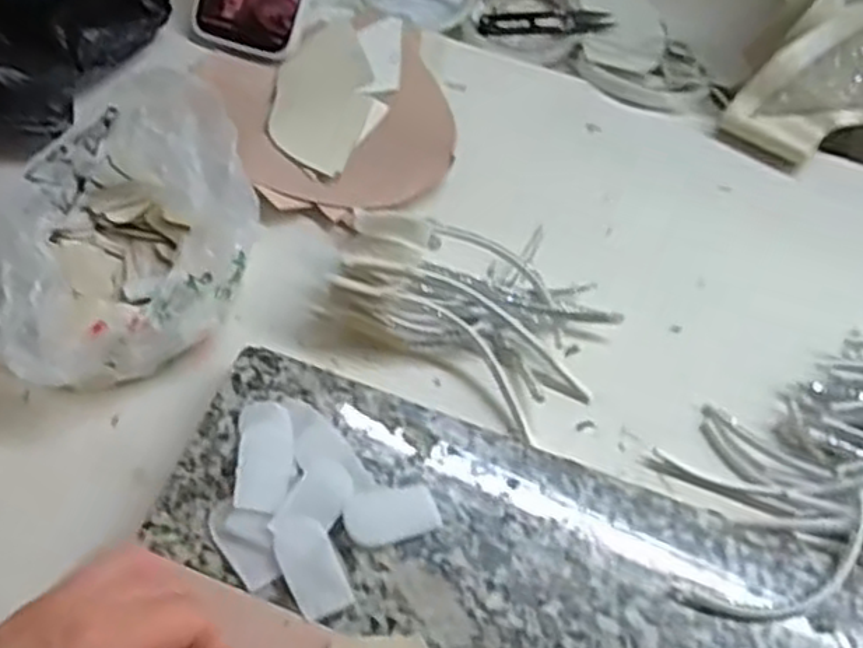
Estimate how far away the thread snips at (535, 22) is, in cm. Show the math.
Edge pixels: (476, 23), (612, 22)
Actual size ≈ 10.1 cm
Apparent size = √((612 − 476)² + (23 − 22)²) = 136 px
Focal length ≈ 920 px
Distance from the camera = focal length × actual size / apparent size = 920 × 10.1 / 136 = 68.3 cm
